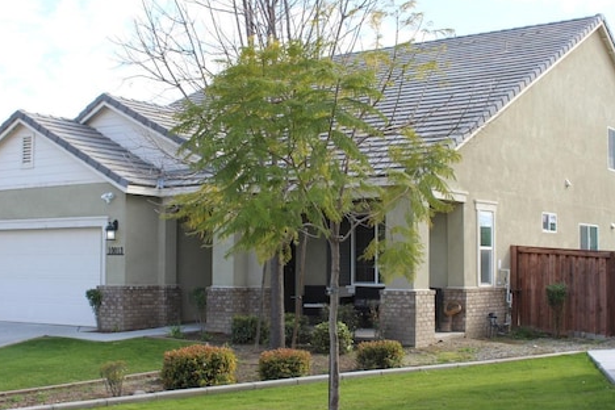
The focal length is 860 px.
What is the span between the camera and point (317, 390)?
12302 millimetres

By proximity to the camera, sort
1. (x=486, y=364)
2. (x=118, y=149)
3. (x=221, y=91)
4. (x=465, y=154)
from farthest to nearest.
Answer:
(x=118, y=149) → (x=465, y=154) → (x=486, y=364) → (x=221, y=91)

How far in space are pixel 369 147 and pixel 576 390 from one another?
253 inches

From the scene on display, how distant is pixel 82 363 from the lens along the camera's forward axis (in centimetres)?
1511

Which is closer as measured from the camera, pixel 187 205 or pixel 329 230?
pixel 329 230

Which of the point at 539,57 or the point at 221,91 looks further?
the point at 539,57

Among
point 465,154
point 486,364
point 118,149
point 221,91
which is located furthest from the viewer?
point 118,149

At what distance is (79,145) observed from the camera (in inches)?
820

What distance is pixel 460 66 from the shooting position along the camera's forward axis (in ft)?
72.6

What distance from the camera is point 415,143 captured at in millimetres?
10373

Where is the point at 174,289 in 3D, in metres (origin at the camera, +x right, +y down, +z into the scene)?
(-3.23, 2.05, 20.77)

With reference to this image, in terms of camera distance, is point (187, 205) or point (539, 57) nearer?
point (187, 205)

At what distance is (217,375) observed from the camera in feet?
43.5

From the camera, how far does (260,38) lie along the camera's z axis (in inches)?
618

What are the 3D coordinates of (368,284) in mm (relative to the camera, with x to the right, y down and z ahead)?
(1431, 1861, 20019)

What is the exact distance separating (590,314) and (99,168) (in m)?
11.7

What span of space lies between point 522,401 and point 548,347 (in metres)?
7.71

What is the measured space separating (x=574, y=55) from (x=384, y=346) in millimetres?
12651

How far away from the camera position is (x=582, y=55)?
944 inches

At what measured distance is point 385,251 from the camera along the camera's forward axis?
390 inches

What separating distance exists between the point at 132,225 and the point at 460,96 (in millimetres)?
8215

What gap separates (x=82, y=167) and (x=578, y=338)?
12.1 meters

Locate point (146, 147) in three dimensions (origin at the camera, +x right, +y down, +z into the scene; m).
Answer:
(-4.07, -1.45, 21.73)
